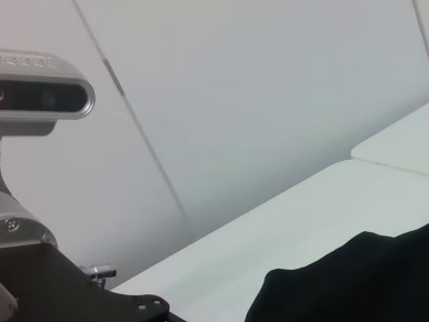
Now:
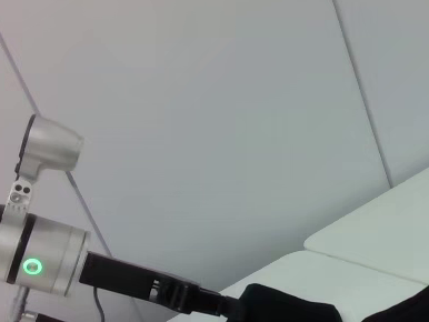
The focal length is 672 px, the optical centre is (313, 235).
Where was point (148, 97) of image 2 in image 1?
[193, 1]
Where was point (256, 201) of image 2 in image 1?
[302, 110]
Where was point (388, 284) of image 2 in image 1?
out of view
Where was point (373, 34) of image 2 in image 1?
out of view
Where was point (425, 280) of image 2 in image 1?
out of view
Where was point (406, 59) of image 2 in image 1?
out of view
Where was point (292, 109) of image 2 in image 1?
[339, 12]
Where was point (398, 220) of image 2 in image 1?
out of view
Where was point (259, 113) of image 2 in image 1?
[305, 17]
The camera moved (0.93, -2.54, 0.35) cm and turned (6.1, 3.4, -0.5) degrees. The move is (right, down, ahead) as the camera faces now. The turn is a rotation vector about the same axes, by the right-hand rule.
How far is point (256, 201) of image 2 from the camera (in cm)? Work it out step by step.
Match in image 1: (302, 110)
Lens distortion: small
Without the rotation = (302, 110) rotated by (-6.1, -3.4, 0.5) degrees = (263, 182)
Disparity in y = 182 - 201 = -19 px
Pixels from centre = 182 - 235 = -53 px
Depth = (focal length * move down - pixels from centre * move ahead) / disparity = (672 * (-2.54) - (-53) * 0.35) / (-19) = (-1706.88 - (-18.55)) / (-19) = -1688.33 / (-19) = 88.9 cm
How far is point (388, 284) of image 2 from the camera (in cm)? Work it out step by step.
Match in image 1: out of view, so can't triangulate
Depth by eye ≈ 68.8 cm
